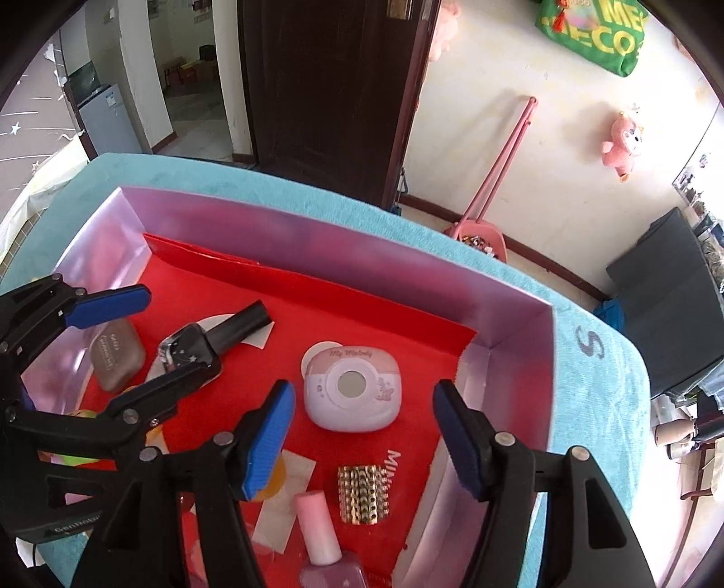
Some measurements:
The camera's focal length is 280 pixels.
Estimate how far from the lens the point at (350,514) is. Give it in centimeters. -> 10.7
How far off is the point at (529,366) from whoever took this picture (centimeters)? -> 12.1
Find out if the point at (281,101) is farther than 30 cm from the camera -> yes
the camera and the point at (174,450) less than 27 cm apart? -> yes
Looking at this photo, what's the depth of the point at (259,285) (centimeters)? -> 16.8
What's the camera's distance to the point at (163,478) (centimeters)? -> 5.0
